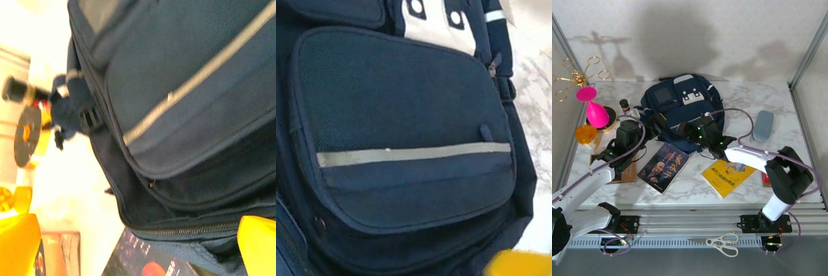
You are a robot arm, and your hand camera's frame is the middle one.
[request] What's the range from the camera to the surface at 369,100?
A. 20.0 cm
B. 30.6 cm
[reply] B. 30.6 cm
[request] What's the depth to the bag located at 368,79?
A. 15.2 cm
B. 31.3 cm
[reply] B. 31.3 cm
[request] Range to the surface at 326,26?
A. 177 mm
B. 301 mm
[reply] B. 301 mm
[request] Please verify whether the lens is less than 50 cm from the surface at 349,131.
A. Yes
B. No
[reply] A. Yes
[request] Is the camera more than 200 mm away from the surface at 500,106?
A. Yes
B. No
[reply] A. Yes
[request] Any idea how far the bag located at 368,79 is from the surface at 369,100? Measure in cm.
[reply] 1.9 cm
